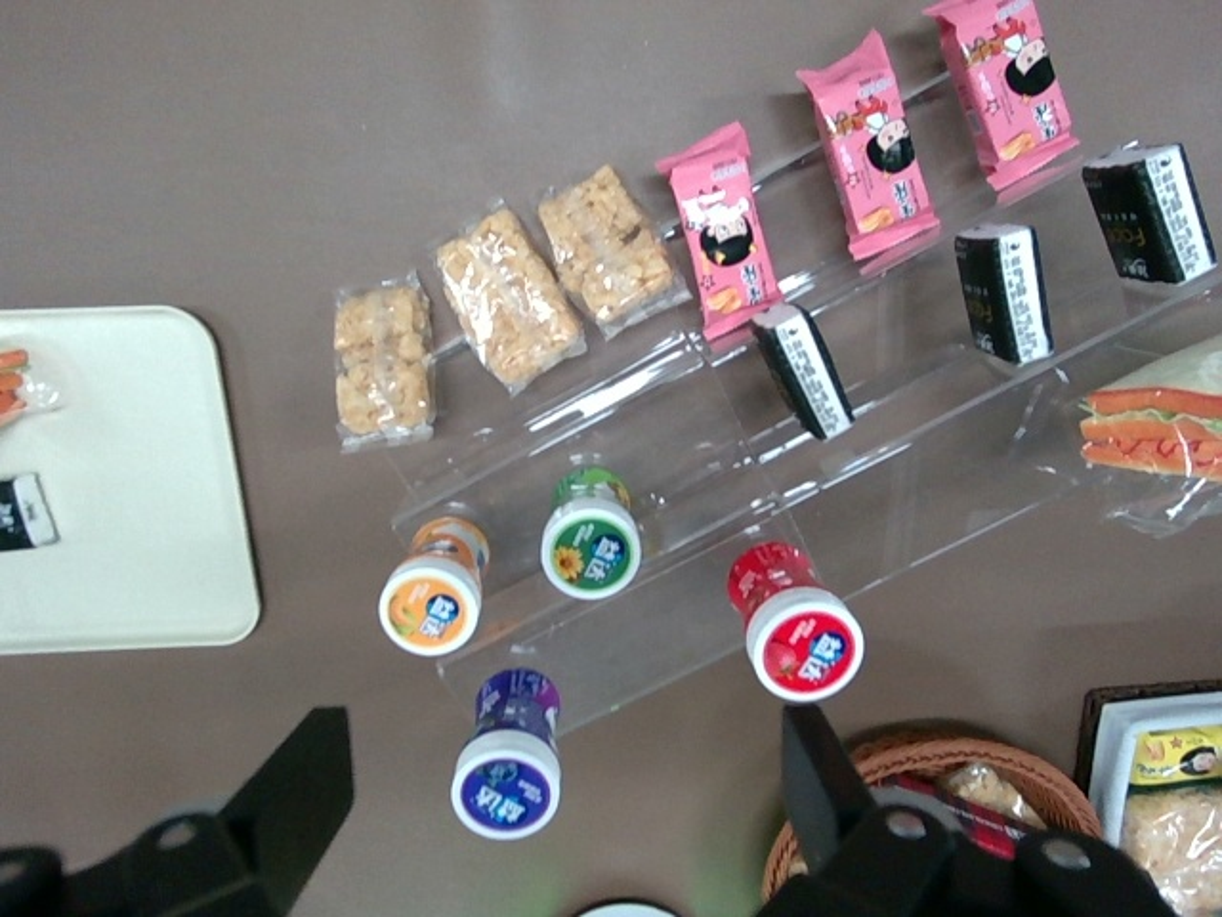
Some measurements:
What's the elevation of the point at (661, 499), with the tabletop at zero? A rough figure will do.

2 cm

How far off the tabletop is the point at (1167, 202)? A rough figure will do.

14 cm

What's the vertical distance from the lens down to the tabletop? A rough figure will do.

55 cm

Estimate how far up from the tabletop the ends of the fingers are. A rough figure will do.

41 cm

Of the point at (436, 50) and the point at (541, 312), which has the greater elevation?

The point at (541, 312)

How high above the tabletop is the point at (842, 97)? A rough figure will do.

6 cm

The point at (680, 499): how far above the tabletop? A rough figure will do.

2 cm

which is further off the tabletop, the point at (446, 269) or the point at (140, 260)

The point at (446, 269)

